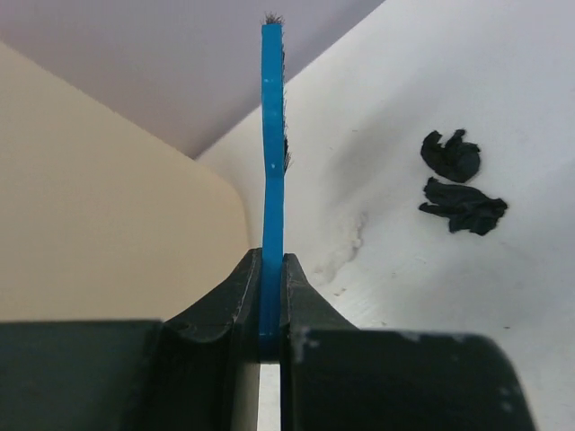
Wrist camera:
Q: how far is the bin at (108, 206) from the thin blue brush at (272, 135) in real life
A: 4.0 in.
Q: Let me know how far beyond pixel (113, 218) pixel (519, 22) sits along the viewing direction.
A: 3.7 in.
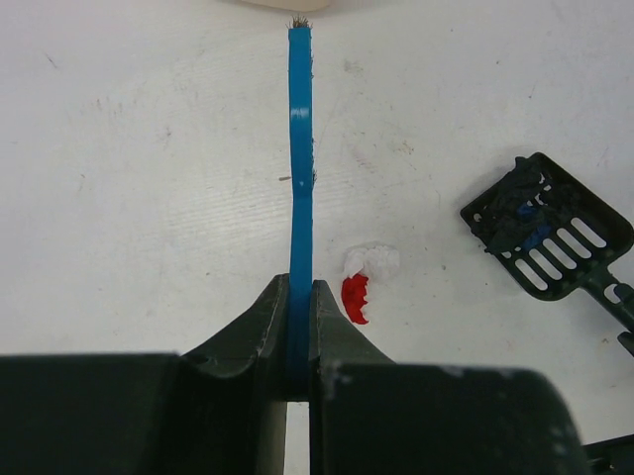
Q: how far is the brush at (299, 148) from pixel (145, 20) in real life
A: 13.6 in.
